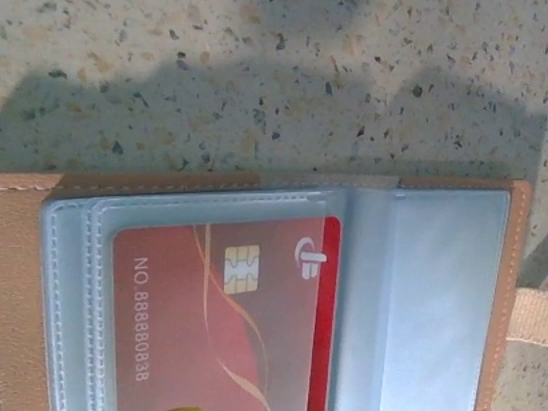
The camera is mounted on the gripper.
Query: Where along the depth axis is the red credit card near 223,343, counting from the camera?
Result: 117 millimetres.
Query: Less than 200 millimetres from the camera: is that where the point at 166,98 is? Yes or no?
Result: Yes.
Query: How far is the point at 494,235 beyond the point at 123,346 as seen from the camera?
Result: 52 millimetres.
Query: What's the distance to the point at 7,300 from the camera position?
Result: 105 millimetres.
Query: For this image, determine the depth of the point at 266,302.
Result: 121 millimetres.
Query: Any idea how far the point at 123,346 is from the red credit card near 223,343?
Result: 22 millimetres.
